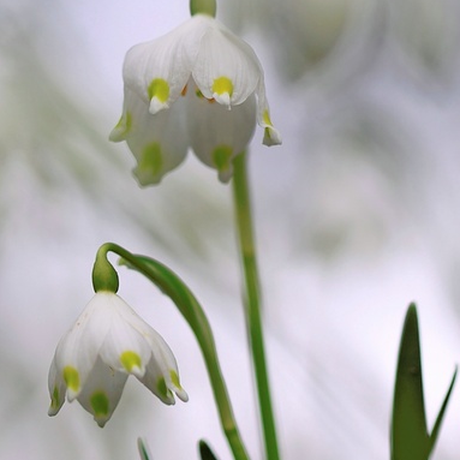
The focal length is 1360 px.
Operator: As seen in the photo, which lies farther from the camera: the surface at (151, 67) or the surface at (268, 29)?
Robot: The surface at (268, 29)
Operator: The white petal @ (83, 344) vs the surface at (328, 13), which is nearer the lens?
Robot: The white petal @ (83, 344)
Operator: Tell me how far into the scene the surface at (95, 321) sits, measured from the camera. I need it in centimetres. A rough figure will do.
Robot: 19 cm
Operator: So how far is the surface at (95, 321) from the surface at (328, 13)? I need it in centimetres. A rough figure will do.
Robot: 8 cm
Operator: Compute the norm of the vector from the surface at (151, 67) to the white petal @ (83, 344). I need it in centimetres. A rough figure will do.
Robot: 4 cm
